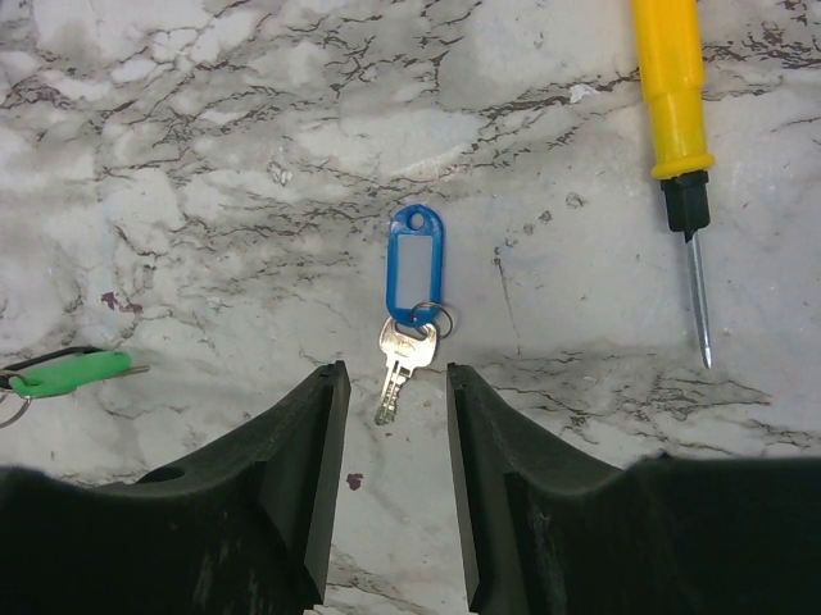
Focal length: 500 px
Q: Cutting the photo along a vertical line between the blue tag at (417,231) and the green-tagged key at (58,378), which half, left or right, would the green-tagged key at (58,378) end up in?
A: Left.
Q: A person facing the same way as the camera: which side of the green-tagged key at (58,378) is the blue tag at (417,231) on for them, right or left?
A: Right.
